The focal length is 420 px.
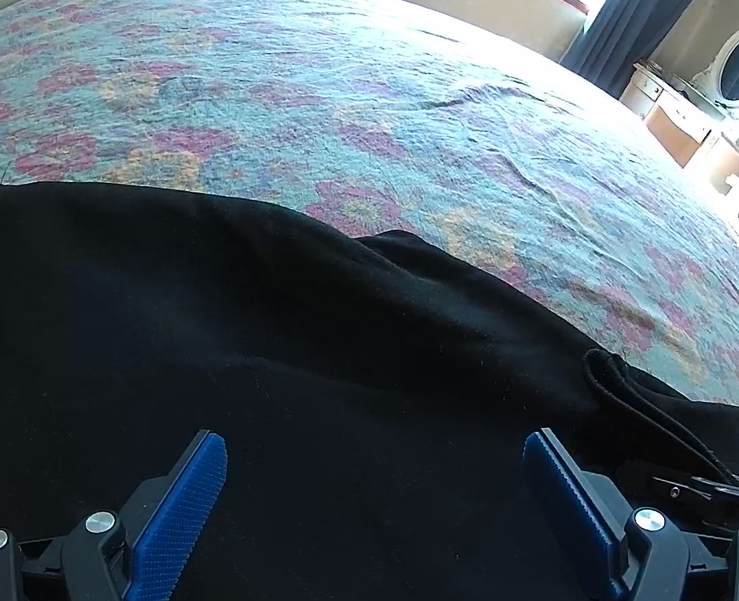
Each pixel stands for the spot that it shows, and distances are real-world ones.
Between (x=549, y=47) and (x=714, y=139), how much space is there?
56.77 inches

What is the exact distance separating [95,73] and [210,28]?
239mm

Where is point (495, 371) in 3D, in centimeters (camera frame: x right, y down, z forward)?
(6.1, 3.4, 19.7)

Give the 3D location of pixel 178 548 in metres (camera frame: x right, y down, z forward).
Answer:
(-0.038, 0.049, 0.067)

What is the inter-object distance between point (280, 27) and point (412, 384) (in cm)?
65.8

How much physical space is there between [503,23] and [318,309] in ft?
10.397

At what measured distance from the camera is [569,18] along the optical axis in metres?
2.333

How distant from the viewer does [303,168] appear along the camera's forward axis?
0.316m

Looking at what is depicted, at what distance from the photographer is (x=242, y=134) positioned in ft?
1.072

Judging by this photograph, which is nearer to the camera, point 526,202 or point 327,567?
point 327,567

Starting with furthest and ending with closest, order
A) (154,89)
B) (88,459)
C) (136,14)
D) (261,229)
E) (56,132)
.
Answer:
(136,14)
(154,89)
(56,132)
(261,229)
(88,459)

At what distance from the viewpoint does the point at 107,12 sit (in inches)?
19.63

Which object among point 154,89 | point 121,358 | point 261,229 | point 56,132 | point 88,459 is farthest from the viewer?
point 154,89

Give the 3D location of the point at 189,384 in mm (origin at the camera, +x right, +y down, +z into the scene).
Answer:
(-65, 30, 141)

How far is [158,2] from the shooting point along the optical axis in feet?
1.878

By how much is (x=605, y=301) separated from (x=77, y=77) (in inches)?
22.70

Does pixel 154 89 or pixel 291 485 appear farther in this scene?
pixel 154 89

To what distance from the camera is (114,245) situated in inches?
6.65

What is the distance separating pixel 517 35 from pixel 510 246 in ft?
9.922

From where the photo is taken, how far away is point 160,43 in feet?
1.424

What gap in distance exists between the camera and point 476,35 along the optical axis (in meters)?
1.103

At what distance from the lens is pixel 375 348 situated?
183 mm

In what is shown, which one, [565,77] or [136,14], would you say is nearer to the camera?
[136,14]
